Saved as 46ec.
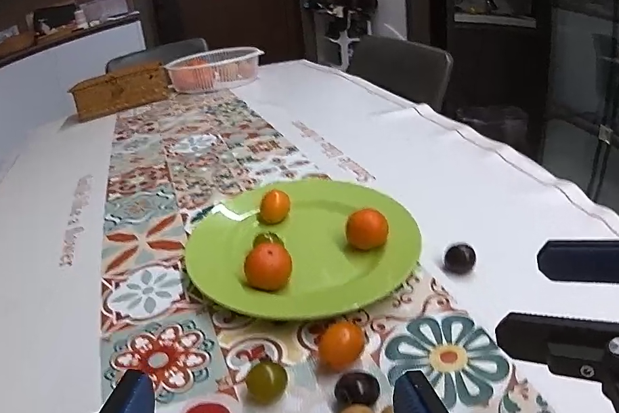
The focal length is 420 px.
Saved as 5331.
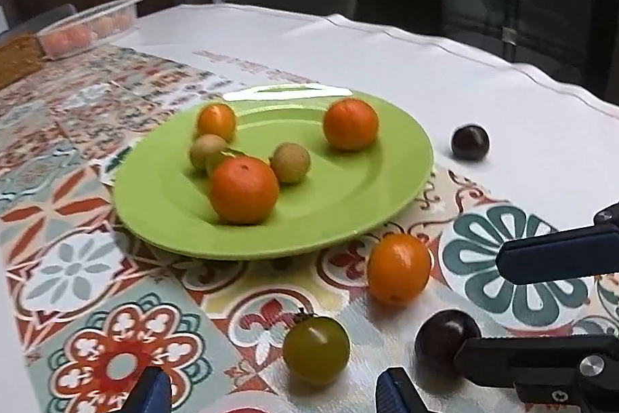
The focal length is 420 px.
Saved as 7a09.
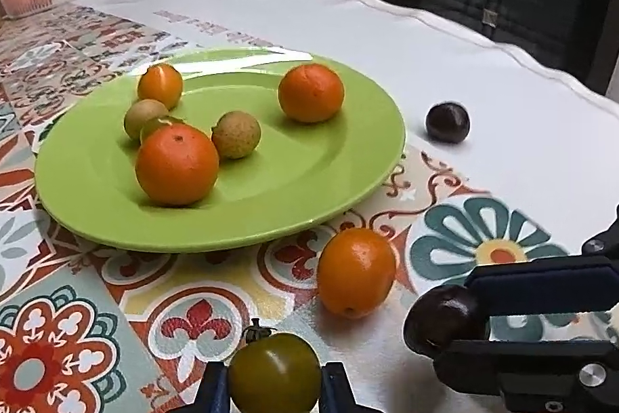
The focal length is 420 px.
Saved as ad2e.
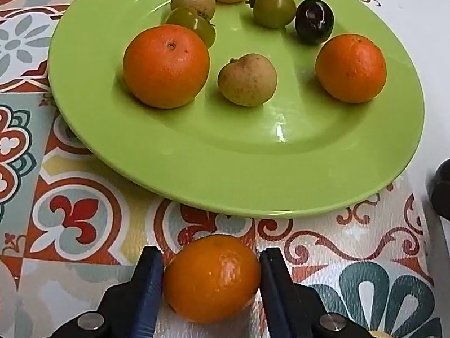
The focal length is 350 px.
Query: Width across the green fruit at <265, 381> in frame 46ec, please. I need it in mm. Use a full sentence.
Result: Side to side, the width of the green fruit at <265, 381> in frame 46ec is about 27 millimeters.
